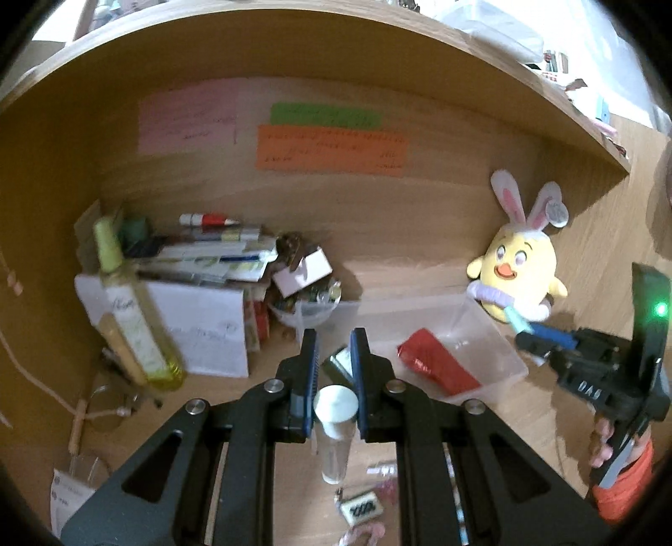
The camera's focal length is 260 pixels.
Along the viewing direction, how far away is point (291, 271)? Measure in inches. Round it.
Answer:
12 in
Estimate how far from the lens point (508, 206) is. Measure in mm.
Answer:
386 mm
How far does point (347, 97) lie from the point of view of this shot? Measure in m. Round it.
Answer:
0.28 m
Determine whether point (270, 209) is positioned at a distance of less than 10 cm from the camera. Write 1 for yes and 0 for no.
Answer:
0
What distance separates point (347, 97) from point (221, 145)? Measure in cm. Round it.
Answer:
18 cm
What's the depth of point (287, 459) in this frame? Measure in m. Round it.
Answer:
0.21 m
